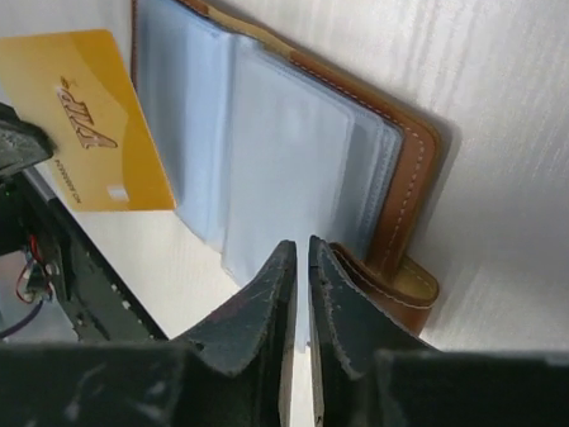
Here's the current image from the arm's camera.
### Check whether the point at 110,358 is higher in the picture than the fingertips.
No

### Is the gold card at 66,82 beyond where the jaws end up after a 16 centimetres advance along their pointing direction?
No

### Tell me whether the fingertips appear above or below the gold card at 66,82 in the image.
Below

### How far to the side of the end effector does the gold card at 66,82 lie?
0.092 metres left

